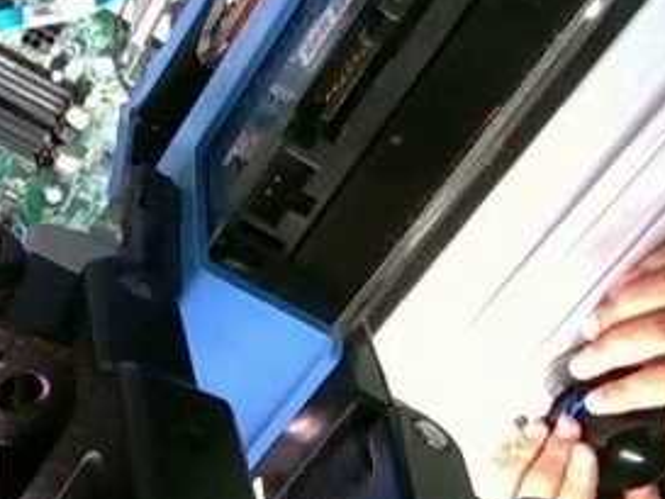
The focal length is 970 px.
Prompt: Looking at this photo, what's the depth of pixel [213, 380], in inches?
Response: 5.4

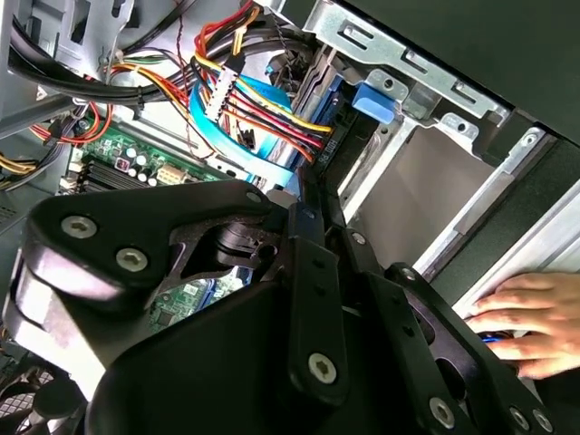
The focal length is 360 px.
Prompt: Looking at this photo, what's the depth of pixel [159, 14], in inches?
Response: 10.5

